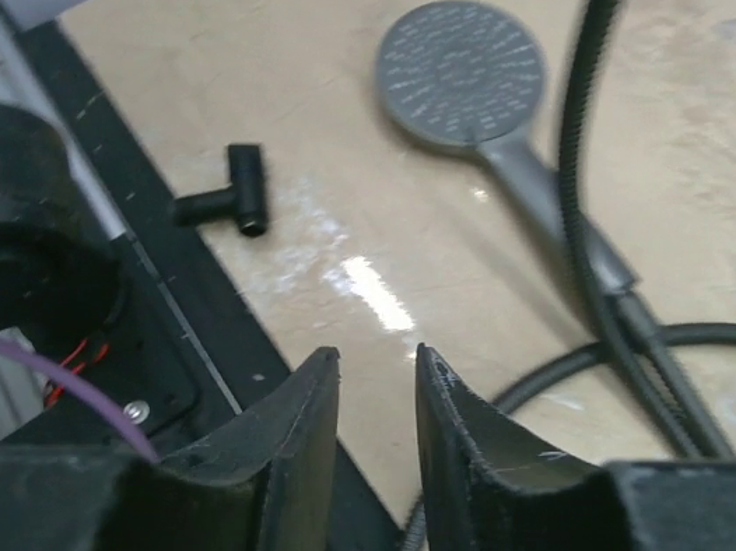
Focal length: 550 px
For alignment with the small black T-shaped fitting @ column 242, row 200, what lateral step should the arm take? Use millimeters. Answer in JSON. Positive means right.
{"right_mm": -87}
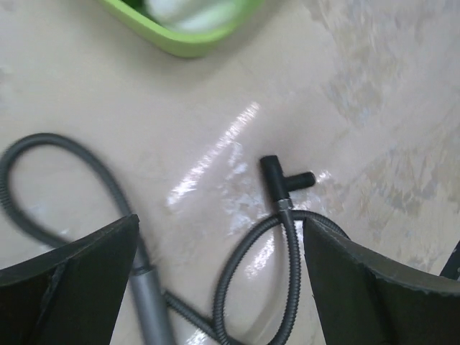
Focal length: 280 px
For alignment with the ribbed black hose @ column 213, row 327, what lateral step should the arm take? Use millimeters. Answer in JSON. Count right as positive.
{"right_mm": -16}
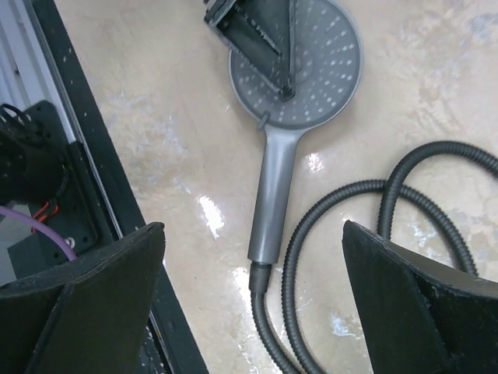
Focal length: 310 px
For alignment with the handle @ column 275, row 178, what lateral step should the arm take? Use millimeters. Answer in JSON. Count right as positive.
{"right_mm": 21}
